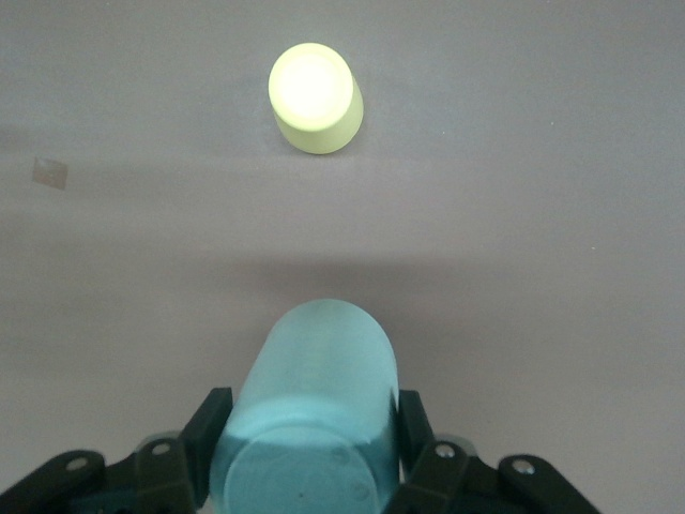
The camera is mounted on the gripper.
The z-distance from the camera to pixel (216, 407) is 13.9 cm.
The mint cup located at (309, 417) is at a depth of 11.4 cm.
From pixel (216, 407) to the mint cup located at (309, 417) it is 4.2 cm.
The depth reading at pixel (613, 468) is 41.0 cm.
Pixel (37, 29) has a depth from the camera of 34.2 cm.
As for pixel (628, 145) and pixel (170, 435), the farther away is pixel (628, 145).
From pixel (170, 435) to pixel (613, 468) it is 45.9 cm.
